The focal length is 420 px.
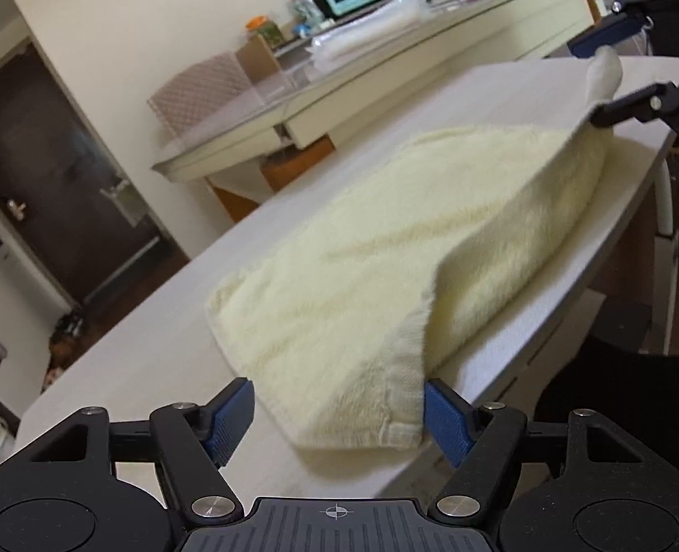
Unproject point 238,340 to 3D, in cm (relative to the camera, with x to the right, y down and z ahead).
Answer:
(-6.8, 4.3, 27.2)

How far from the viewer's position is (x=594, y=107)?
0.193 metres

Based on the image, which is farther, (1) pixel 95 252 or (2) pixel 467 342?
(1) pixel 95 252

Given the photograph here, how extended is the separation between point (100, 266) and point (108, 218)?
40.2 centimetres

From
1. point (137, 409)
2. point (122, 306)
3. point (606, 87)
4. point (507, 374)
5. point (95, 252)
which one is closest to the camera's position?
point (507, 374)

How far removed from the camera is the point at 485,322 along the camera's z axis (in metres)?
0.181

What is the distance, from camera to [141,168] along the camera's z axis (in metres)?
1.676

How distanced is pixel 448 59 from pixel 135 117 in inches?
60.10

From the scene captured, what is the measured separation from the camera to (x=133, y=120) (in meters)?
1.587

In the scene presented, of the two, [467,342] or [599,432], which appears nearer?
[599,432]

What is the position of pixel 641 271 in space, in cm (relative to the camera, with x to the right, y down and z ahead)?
(70.2, -1.3, 78.5)

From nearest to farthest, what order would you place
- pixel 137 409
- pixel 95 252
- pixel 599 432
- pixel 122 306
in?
1. pixel 599 432
2. pixel 137 409
3. pixel 122 306
4. pixel 95 252

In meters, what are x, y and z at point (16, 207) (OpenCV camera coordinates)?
(-2.499, -0.544, 2.485)

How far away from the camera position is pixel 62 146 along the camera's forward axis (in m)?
2.514

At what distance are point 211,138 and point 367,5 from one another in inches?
59.46

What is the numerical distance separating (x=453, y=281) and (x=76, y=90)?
75.33 inches

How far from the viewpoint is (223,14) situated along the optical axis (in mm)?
1584

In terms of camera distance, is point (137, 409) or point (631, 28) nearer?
point (631, 28)

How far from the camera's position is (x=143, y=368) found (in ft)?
1.039

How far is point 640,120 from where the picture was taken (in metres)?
0.175

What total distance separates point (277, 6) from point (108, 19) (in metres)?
0.793

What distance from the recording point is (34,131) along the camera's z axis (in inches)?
93.31

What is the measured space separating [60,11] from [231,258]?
71.52 inches
